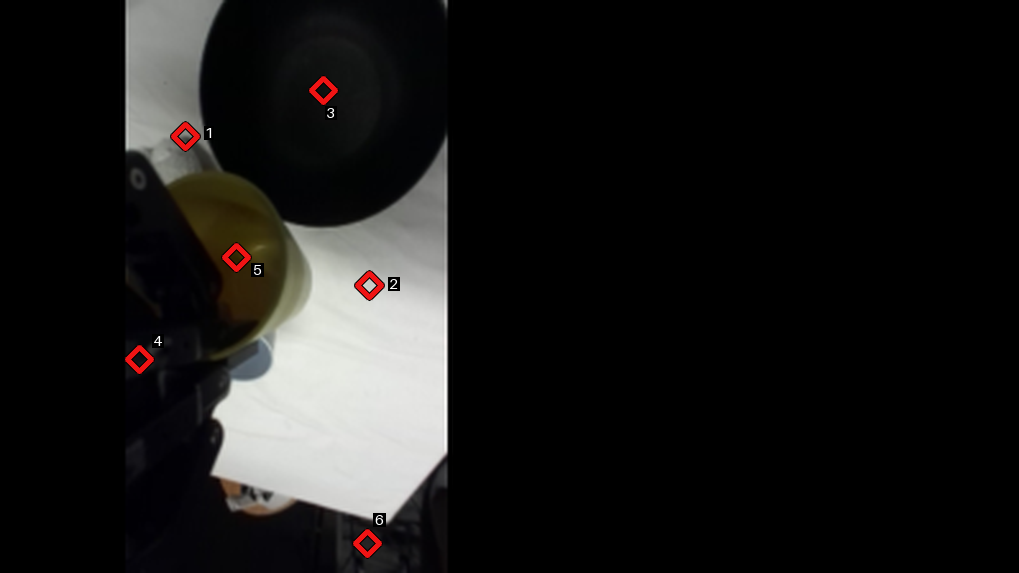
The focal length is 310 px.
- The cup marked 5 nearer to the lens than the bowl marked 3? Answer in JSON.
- {"result": true}
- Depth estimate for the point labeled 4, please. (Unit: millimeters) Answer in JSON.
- {"result_mm": 73}
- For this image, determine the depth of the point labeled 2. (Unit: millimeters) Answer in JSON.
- {"result_mm": 346}
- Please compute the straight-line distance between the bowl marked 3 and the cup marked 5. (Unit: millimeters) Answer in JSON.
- {"result_mm": 168}
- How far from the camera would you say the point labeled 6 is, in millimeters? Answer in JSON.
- {"result_mm": 1694}
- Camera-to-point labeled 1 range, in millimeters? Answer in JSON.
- {"result_mm": 288}
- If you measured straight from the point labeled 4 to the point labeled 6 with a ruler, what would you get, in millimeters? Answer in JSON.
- {"result_mm": 2190}
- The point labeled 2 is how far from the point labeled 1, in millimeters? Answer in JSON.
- {"result_mm": 240}
